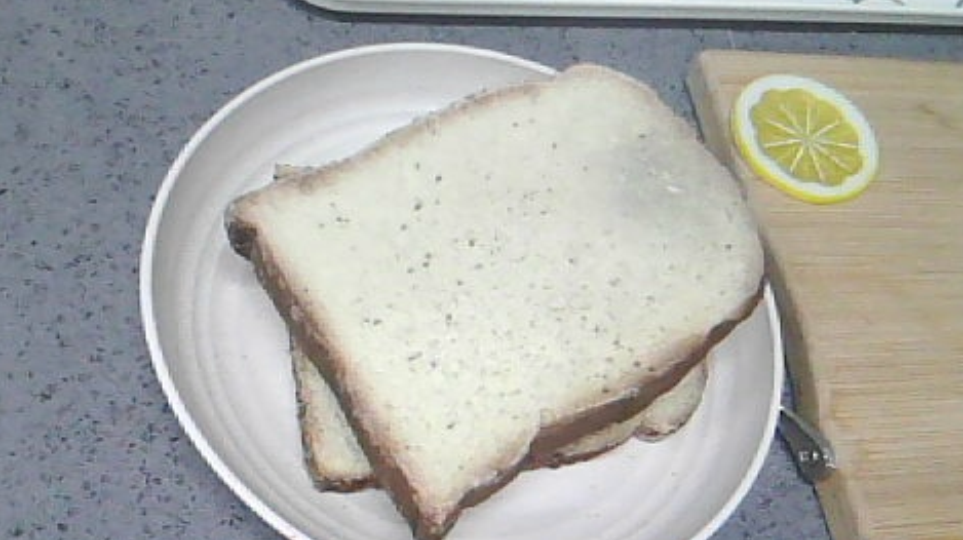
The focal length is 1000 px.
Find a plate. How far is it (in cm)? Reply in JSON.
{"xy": [586, 530], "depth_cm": 30.0}
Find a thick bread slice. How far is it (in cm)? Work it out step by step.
Position in the image: (512, 272)
Endpoints: (424, 119), (613, 422)
Span in pixels = √((613 − 424)² + (422 − 119)²) = 357 px
True span ≈ 10.6 cm
Depth = focal length × true span / span in pixels = 1000 × 10.6 / 357 = 29.7 cm
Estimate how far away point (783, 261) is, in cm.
35.6
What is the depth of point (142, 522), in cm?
28.0
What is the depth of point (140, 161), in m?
0.334
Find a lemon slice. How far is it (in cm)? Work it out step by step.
Position in the image: (803, 138)
Endpoints: (736, 98), (873, 177)
Span in pixels = √((873 − 736)² + (177 − 98)²) = 158 px
True span ≈ 6.1 cm
Depth = focal length × true span / span in pixels = 1000 × 6.1 / 158 = 38.6 cm
